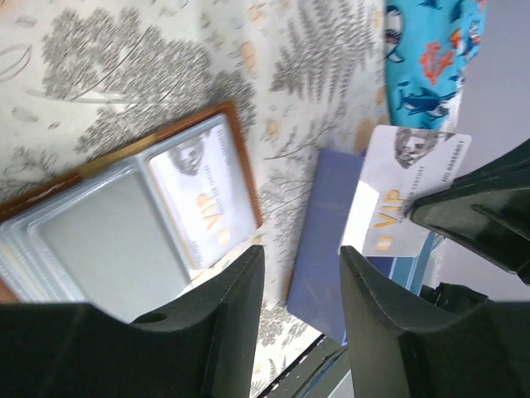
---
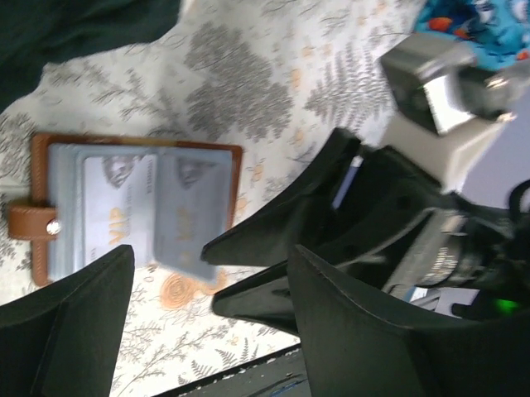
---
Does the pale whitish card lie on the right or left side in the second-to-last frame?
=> right
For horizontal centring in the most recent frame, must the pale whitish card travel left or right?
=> right
